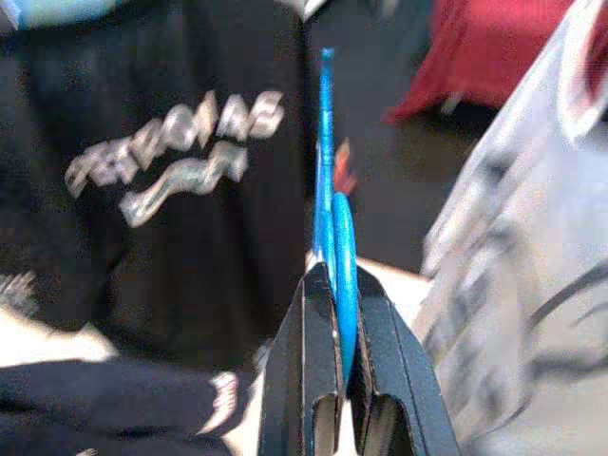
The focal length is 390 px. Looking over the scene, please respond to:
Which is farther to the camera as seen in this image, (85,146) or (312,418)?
(85,146)

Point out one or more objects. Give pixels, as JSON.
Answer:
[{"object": "blue hanger", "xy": [328, 161]}]

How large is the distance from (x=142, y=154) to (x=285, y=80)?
0.152 m

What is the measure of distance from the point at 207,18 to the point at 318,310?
0.286 meters

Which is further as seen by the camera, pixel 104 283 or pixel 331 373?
pixel 104 283

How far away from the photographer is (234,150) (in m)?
0.385

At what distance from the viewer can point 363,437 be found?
7.1 centimetres

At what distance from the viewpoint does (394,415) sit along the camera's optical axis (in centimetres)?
6.6

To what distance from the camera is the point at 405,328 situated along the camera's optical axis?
7.9cm

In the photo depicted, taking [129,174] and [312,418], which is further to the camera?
[129,174]

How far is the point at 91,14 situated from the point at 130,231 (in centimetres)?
21.4

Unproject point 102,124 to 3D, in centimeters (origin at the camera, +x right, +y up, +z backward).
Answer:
(-17.3, 8.3, -32.6)

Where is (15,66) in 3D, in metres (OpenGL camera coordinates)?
(-0.208, 0.112, -0.275)

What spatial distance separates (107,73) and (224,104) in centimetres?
9.6

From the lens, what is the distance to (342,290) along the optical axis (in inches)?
3.16

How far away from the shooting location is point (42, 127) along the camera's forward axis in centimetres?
30.7

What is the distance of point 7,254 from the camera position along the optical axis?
0.370 metres

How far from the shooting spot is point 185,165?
1.268ft
